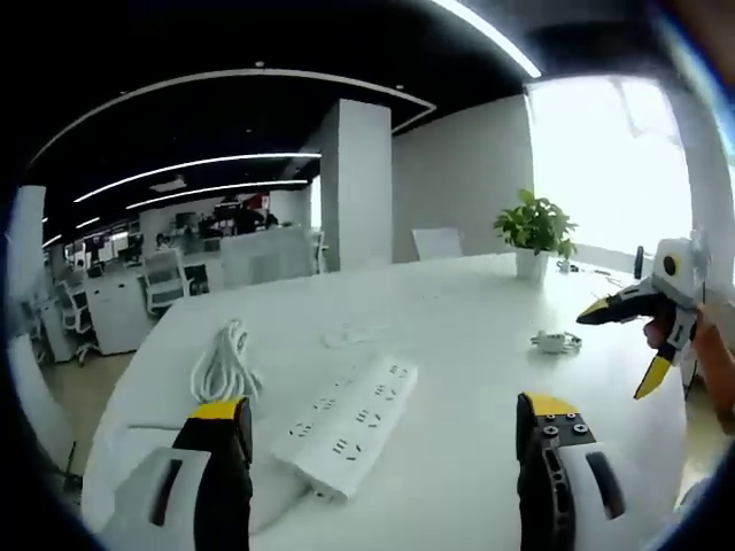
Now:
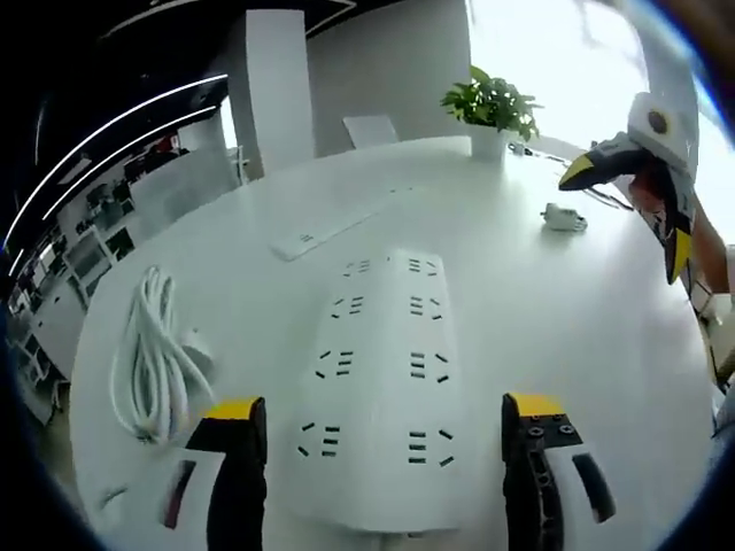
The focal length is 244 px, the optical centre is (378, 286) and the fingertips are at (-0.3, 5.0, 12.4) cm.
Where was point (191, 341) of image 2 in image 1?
[254, 372]
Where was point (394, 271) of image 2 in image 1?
[378, 371]
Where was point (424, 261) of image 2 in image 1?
[401, 367]
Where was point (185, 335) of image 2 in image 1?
[251, 369]
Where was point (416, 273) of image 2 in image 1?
[391, 375]
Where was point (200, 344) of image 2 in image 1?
[259, 375]
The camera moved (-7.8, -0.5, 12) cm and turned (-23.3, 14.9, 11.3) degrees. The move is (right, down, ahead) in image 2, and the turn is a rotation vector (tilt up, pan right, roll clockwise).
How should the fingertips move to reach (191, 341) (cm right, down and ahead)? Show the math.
In image 1: (254, 372)
Lens distortion: too large to triangulate
Estimated depth: about 14.2 cm
Right of the camera: about -14.3 cm
Down from the camera: about 4.2 cm
From the fingertips = (right, down, depth) - fingertips = (-14.3, 4.2, 14.2) - (-0.3, 5.0, 12.4) = (-14.0, -0.8, 1.8) cm
Between the fingers? no
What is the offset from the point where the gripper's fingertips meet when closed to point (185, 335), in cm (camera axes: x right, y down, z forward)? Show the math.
In image 1: (251, 369)
Lens distortion: too large to triangulate
Estimated depth: about 14.3 cm
Right of the camera: about -15.1 cm
Down from the camera: about 3.9 cm
From the fingertips = (right, down, depth) - fingertips = (-15.1, 3.9, 14.3) - (-0.3, 5.0, 12.4) = (-14.8, -1.1, 1.9) cm
Between the fingers? no
